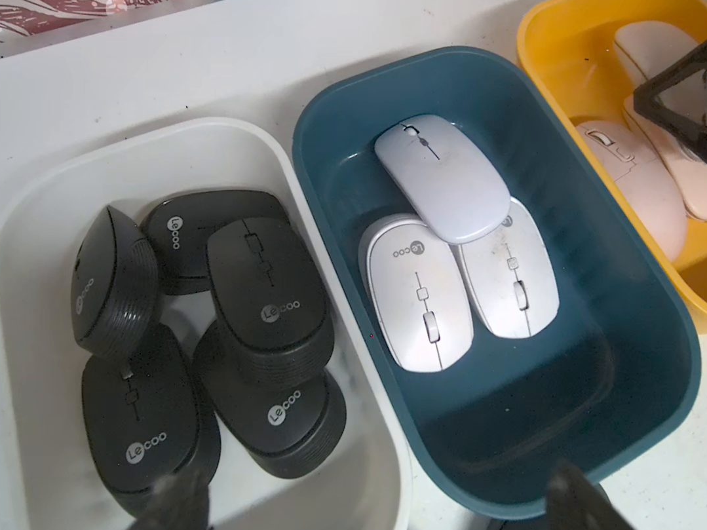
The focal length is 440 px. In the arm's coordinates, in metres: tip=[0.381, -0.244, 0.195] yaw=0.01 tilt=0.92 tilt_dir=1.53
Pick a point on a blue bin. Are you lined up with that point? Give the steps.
Blue bin: at (430, 56)
Going straight down, the gripper lands at: (353, 468)
Gap right in the picture ≈ 0.043 m
Gap up in the picture ≈ 0.233 m
Picture right, in the arm's axes = (cos(yaw), sin(yaw)) = (cos(0.01), sin(0.01)) = (1.000, 0.010)
Picture up, in the arm's axes = (-sin(yaw), cos(yaw)) = (-0.010, 1.000)
Move = gap right × picture right + gap up × picture up = 0.043 × (1.000, 0.010) + 0.233 × (-0.010, 1.000) = (0.041, 0.233) m
Target = tip + move = (0.381, -0.244) + (0.041, 0.233) = (0.422, -0.011) m
Distance to move = √(0.041² + 0.233²) = 0.237 m
Lined up (within 0.02 m)? 0.237 ≥ 0.02, so no
